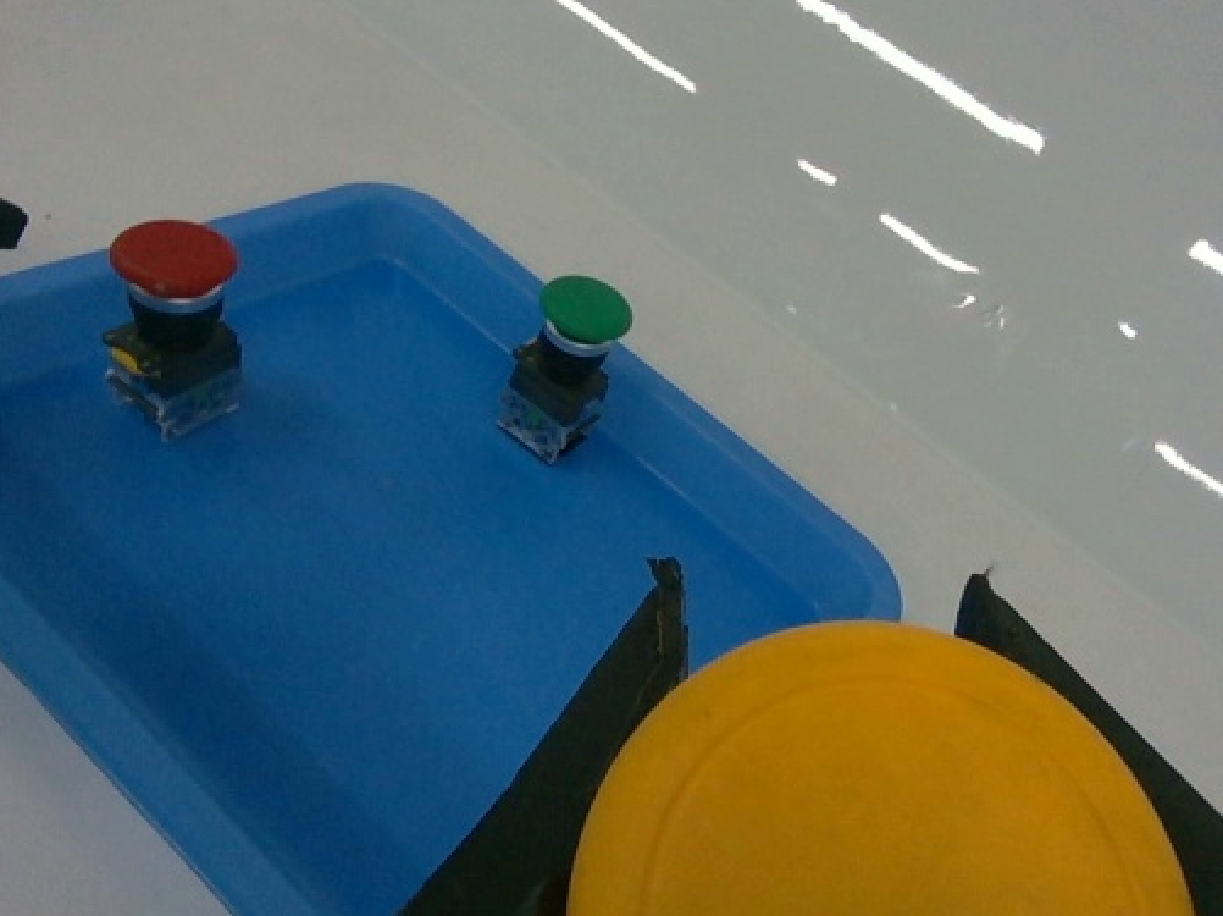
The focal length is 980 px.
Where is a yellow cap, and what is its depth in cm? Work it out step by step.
Location: (853, 790)
Endpoints: (601, 791), (1141, 791)
Apparent size = 1141 - 601 = 540 px
True size ~ 3.7 cm
Depth = focal length * true size / apparent size = 980 * 3.7 / 540 = 6.7 cm
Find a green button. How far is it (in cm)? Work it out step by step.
Location: (587, 311)
Endpoints: (543, 310), (631, 310)
Apparent size = 631 - 543 = 88 px
True size ~ 3.5 cm
Depth = focal length * true size / apparent size = 980 * 3.5 / 88 = 39.0 cm
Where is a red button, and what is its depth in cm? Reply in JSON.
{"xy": [169, 257], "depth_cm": 32.5}
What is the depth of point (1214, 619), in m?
0.53
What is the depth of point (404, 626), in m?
0.34
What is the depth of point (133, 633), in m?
0.30
